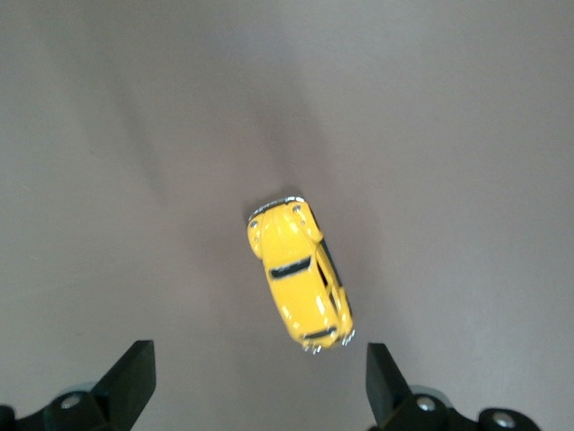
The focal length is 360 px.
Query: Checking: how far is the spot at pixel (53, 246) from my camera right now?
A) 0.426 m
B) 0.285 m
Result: B) 0.285 m
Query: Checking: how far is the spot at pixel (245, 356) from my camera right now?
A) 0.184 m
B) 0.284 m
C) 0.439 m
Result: B) 0.284 m
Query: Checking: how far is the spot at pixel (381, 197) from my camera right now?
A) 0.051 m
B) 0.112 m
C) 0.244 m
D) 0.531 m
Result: C) 0.244 m
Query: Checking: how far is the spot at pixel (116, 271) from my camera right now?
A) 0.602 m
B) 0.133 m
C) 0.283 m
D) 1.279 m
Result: C) 0.283 m
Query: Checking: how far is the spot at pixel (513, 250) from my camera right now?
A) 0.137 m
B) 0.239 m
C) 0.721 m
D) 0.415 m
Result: B) 0.239 m
